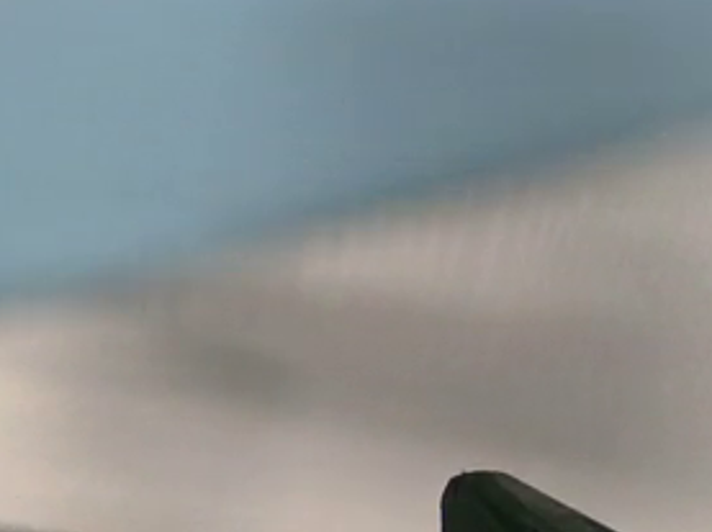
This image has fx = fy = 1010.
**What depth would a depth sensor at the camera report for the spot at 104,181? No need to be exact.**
roughly 187mm

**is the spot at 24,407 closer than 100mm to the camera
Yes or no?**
no

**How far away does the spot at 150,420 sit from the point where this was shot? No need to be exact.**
roughly 202mm

